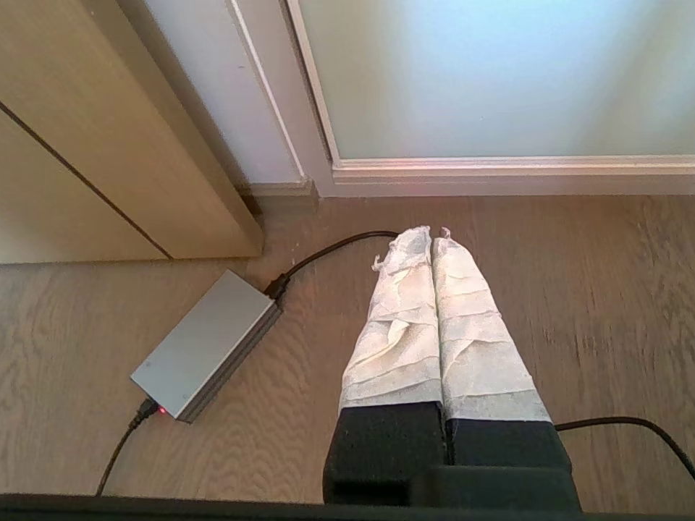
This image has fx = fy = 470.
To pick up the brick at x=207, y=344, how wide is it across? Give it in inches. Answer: 4.3 inches
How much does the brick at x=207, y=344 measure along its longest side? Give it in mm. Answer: About 213 millimetres.
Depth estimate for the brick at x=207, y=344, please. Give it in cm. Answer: It's about 69.4 centimetres away.
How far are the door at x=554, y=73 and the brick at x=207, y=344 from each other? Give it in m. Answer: Looks like 0.612 metres.
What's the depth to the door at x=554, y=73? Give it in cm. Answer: 61.3 centimetres or so.
